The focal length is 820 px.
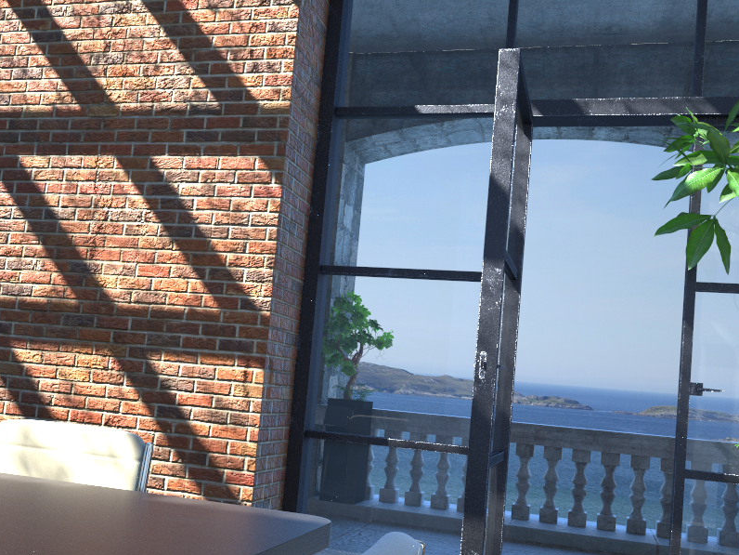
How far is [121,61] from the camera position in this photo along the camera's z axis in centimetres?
415

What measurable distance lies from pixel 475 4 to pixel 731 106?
4.33 ft

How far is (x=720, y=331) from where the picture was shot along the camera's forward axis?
369 centimetres

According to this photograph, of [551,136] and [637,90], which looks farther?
[551,136]

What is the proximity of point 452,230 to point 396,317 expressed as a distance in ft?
1.67

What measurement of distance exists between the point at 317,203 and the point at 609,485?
4.09 meters

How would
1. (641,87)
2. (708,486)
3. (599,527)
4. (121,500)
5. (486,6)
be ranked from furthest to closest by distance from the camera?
(599,527) → (486,6) → (641,87) → (708,486) → (121,500)

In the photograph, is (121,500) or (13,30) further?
(13,30)

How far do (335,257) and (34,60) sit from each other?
73.3 inches

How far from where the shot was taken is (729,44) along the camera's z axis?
3877 mm

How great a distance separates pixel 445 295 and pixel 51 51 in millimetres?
2371

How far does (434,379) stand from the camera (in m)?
3.98

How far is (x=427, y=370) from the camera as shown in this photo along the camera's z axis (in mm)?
3992

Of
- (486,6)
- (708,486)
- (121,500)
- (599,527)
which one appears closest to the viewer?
(121,500)

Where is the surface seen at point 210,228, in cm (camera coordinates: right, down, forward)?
(-75, -23, 388)

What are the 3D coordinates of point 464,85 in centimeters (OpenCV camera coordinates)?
(47, -95, 417)

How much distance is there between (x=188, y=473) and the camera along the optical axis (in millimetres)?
3715

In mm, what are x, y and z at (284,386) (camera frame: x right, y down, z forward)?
(-412, 527, 3952)

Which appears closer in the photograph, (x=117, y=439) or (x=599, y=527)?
(x=117, y=439)

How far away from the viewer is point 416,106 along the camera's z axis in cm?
418

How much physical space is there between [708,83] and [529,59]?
0.83 meters

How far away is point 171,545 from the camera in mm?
1329

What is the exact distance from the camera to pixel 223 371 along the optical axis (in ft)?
12.3
